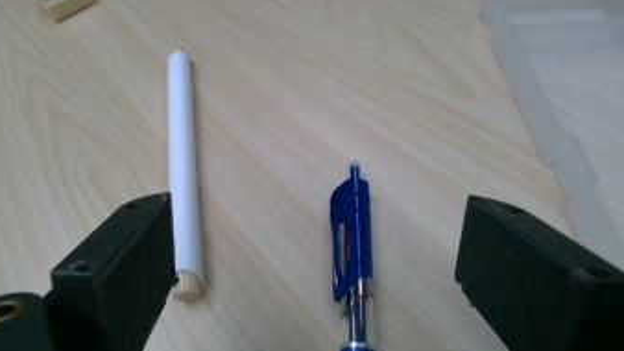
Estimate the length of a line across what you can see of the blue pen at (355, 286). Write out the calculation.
True size ≈ 1.3 cm
Endpoints: (333, 287), (370, 286)
Size in pixels = √((370 − 333)² + (287 − 286)²) = 37 px
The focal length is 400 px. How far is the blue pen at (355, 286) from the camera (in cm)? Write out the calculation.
Depth = focal length × true size / size in pixels = 400 × 1.3 / 37 = 14.1 cm
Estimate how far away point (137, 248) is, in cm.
7.6
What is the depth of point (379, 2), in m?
0.255
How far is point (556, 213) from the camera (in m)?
0.160
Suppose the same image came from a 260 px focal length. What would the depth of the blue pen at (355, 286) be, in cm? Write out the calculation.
Depth = focal length × true size / size in pixels = 260 × 1.3 / 37 = 9.1 cm
